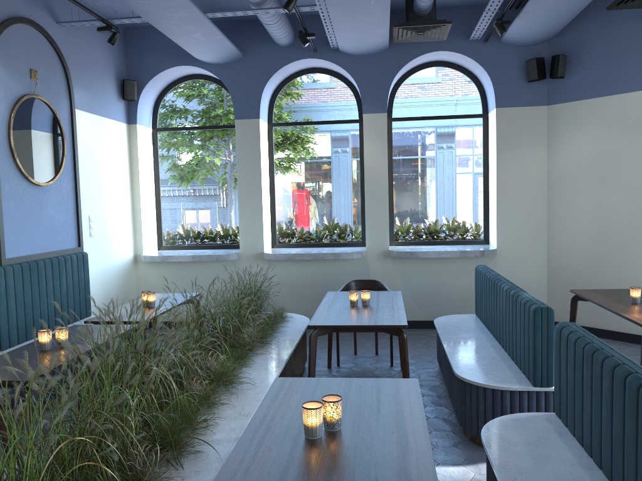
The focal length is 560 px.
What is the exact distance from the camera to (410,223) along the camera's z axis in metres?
7.37

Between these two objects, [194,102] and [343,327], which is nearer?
[343,327]

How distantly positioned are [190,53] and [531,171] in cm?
433

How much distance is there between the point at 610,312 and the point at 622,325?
180 mm

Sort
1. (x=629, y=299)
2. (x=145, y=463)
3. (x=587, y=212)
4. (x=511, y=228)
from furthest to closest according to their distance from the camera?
1. (x=511, y=228)
2. (x=587, y=212)
3. (x=629, y=299)
4. (x=145, y=463)

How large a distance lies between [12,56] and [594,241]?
6195 mm

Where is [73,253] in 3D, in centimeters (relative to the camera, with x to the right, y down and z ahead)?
(-258, 14, 579)

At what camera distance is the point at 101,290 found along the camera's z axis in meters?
6.41

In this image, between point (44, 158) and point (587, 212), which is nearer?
point (44, 158)

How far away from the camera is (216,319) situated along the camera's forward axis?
158 inches

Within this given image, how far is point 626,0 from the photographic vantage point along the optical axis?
5145 mm

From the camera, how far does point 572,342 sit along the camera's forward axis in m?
2.68

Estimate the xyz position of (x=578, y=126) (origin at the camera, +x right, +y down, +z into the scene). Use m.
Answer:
(2.93, -1.30, 6.32)

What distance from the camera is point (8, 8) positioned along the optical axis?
4896mm

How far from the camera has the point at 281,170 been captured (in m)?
7.50

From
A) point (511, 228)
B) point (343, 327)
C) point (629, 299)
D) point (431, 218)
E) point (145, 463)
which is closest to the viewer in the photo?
point (145, 463)

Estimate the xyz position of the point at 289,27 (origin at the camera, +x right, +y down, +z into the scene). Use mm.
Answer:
(-361, -2481, 6461)

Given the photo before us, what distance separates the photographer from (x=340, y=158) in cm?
741

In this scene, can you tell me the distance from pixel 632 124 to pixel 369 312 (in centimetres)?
377

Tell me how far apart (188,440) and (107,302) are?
4415 mm

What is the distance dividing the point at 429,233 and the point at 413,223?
0.24 meters

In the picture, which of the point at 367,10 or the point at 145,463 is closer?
the point at 145,463

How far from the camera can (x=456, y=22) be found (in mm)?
6639
